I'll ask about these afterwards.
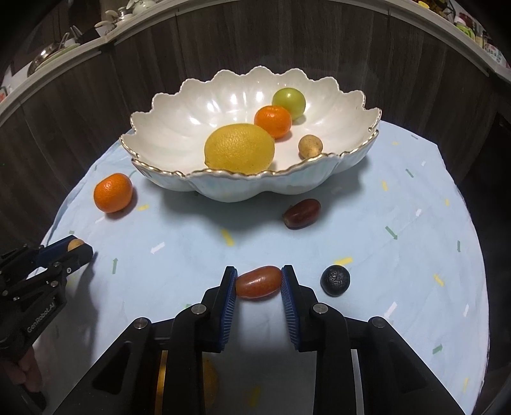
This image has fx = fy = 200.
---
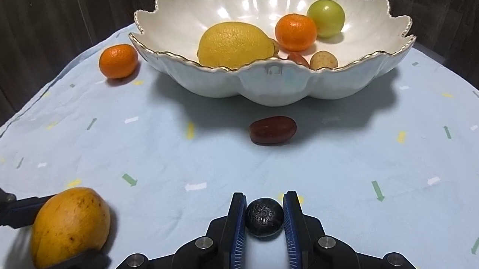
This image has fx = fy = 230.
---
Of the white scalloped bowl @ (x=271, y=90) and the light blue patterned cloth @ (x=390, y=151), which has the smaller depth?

the white scalloped bowl

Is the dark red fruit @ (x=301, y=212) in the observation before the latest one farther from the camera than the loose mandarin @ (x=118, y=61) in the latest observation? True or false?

false

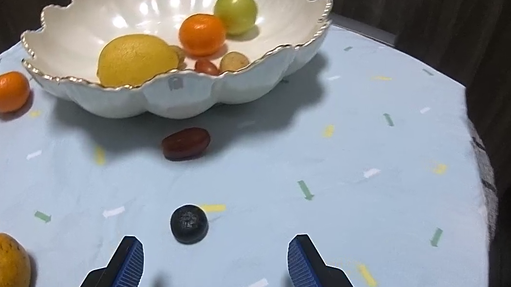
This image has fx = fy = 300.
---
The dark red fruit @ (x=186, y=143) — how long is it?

1.3 inches

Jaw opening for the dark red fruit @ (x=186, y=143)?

0.8 inches

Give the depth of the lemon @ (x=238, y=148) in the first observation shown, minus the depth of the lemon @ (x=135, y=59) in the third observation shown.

-2.1 inches

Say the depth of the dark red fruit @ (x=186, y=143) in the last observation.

7.8 inches

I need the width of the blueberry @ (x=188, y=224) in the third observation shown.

0.8 inches

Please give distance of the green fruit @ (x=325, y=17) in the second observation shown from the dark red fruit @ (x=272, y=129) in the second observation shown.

6.4 inches

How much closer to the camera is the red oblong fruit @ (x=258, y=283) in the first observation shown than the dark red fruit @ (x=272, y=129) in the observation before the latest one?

1.7 inches

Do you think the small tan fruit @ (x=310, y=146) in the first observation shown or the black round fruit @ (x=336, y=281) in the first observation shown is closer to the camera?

the black round fruit

